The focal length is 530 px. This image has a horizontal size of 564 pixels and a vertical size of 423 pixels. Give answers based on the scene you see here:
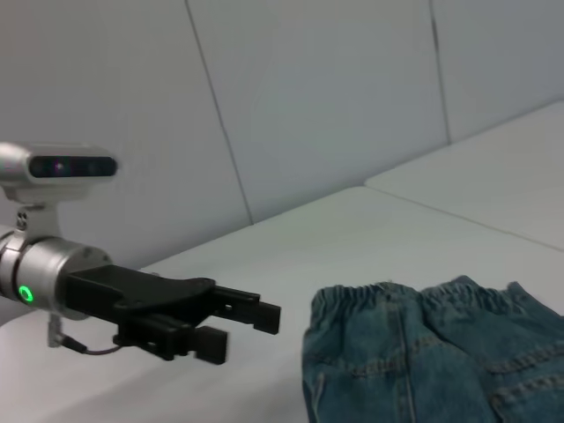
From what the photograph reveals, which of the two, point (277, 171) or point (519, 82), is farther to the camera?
point (519, 82)

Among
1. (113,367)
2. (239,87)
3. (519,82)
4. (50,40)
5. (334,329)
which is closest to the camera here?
(334,329)

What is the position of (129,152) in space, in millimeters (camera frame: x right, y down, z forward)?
(-234, -90, 792)

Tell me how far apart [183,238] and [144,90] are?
23.7 centimetres

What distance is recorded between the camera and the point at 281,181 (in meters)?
0.888

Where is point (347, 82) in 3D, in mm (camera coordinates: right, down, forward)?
(99, -215, 882)

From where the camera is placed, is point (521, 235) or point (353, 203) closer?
point (521, 235)

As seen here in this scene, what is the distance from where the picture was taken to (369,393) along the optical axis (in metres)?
0.406

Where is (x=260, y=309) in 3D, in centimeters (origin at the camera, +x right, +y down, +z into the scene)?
(-2.0, 7.4, 40.5)

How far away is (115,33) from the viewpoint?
0.742 m

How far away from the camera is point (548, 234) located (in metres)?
0.596

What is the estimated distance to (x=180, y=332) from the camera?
34.1 centimetres

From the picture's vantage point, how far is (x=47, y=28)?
71.1cm

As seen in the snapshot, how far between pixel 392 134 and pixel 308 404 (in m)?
0.606

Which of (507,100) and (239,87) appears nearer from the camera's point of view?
(239,87)

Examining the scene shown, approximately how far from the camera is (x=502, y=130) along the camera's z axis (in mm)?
970

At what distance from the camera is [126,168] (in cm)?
79.7

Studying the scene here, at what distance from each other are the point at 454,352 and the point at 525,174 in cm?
44.4

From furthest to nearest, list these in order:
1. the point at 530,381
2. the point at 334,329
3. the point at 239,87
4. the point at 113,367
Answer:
the point at 239,87
the point at 113,367
the point at 334,329
the point at 530,381

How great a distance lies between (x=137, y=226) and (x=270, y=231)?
20.6 centimetres

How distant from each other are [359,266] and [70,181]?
0.347m

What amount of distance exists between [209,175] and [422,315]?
0.455 m

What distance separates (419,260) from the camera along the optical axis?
2.020 ft
